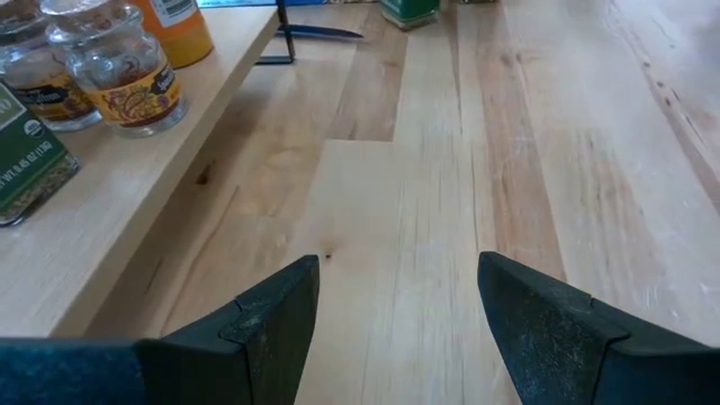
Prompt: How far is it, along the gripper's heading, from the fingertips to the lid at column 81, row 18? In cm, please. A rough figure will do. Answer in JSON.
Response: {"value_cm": 7}

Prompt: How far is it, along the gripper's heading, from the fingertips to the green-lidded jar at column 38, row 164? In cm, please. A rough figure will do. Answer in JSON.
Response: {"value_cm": 5}

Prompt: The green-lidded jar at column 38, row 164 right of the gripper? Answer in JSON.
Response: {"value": false}

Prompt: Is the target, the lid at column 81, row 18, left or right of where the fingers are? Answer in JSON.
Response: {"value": "left"}

